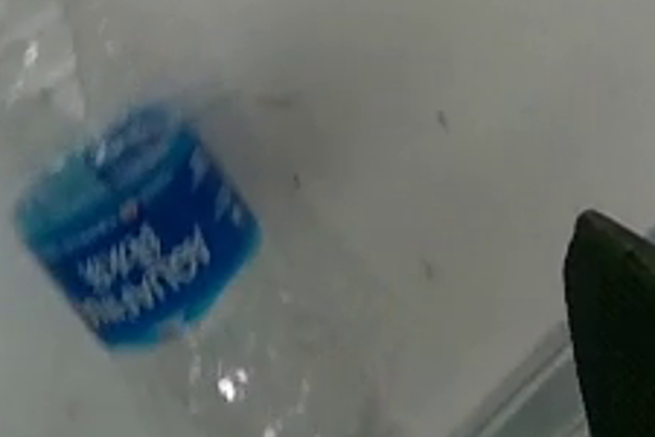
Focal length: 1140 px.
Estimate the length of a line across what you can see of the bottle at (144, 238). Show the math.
Physical size: about 5.3 cm
Edges: (71, 301), (225, 171)
Size in the image = sqrt((225 - 71)^2 + (301 - 171)^2) = 202 px
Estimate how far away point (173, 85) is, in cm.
34.9
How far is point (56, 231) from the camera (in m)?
0.30
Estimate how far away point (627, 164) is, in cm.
38.7
